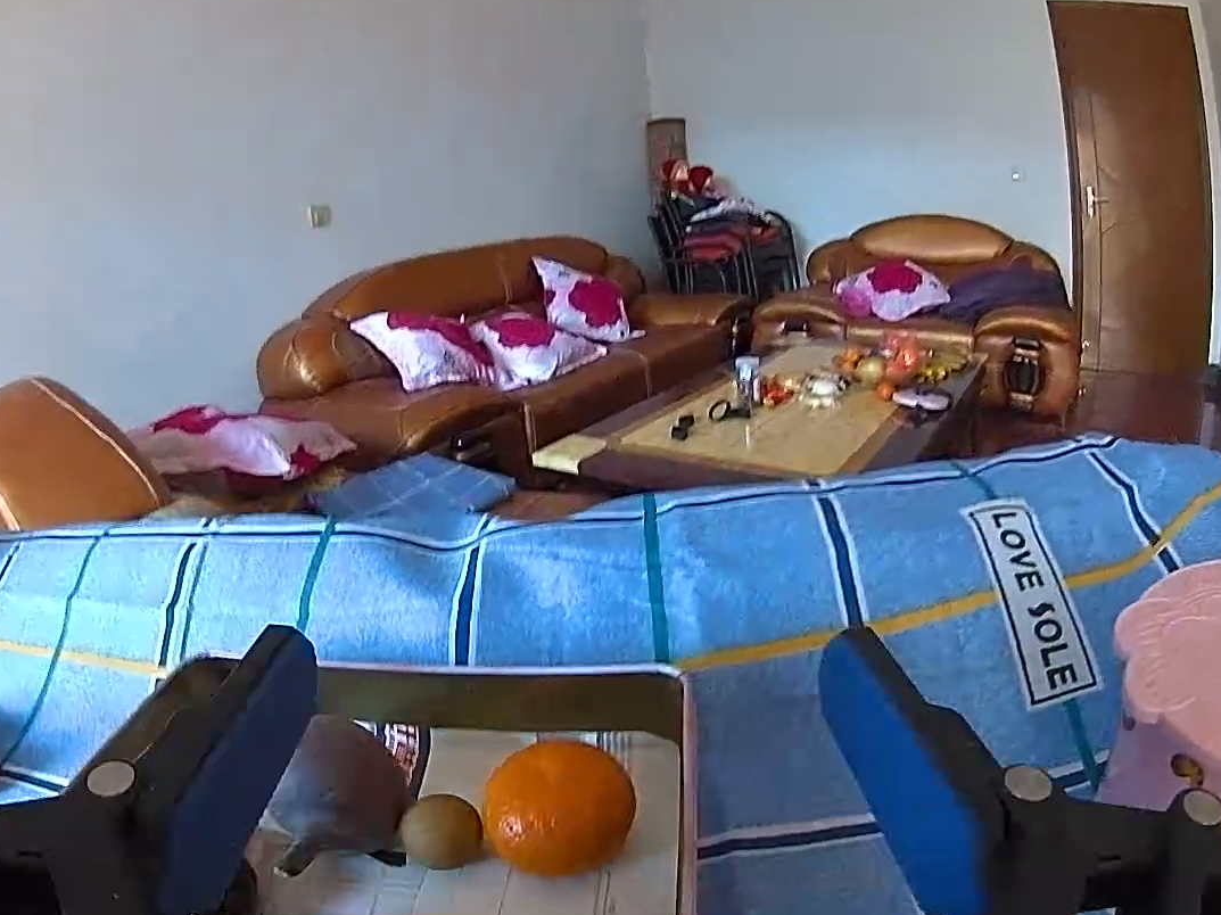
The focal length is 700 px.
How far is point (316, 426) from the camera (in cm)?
165.3
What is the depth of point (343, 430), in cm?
195.0
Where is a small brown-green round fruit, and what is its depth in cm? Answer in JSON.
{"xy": [439, 830], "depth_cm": 18.8}
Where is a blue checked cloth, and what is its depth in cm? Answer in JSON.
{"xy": [414, 485], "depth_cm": 145.6}
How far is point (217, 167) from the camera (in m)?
2.225
